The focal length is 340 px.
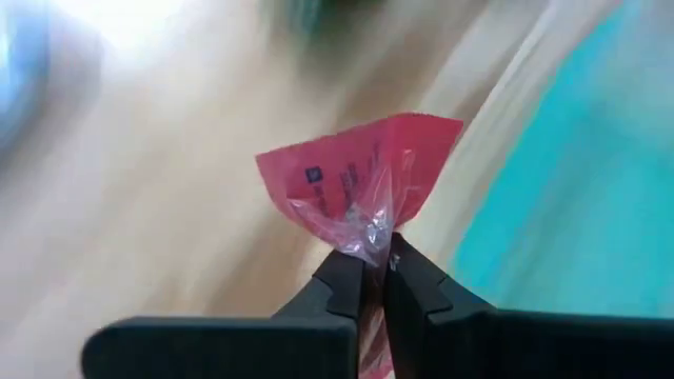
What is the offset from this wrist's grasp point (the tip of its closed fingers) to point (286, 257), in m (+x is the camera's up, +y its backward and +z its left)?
(-0.024, -0.116, 0.045)

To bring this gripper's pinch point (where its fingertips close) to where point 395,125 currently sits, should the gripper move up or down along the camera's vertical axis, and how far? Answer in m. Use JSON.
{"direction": "up", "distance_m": 0.037}

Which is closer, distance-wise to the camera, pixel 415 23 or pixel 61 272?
pixel 61 272

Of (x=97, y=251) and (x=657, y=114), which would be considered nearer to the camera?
(x=97, y=251)

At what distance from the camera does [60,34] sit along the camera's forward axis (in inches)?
9.09

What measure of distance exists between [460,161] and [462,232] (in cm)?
5.5

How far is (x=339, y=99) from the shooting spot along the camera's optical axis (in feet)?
0.85

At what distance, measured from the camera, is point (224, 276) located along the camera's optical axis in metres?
0.22

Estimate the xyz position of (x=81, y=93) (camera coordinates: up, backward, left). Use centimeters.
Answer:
(6.6, -22.5, 17.1)

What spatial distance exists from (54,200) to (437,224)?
0.25 metres

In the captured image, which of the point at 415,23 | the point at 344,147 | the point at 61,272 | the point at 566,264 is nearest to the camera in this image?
the point at 344,147

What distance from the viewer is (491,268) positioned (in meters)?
0.25

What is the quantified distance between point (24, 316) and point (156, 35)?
0.20m

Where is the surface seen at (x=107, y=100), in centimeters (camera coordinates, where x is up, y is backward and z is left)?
(6.2, -22.7, 15.5)

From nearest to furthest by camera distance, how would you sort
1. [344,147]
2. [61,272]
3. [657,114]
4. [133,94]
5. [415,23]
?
[344,147] < [61,272] < [133,94] < [415,23] < [657,114]

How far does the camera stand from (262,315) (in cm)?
21.4

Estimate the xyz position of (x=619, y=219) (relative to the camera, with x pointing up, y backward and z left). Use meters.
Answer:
(-0.022, -0.279, -0.232)

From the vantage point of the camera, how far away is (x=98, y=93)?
0.23m

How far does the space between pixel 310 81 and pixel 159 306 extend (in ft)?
0.60

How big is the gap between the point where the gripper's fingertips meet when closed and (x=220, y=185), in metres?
0.15

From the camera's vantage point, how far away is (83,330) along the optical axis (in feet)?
0.64

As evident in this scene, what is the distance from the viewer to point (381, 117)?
0.859ft

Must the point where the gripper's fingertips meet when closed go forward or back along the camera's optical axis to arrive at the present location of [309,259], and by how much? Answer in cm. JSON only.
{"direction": "forward", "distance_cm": 11.8}

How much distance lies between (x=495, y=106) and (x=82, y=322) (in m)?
0.33

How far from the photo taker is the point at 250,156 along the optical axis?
0.776 ft

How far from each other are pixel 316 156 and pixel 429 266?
0.137 ft

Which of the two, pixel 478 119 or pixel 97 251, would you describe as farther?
pixel 478 119
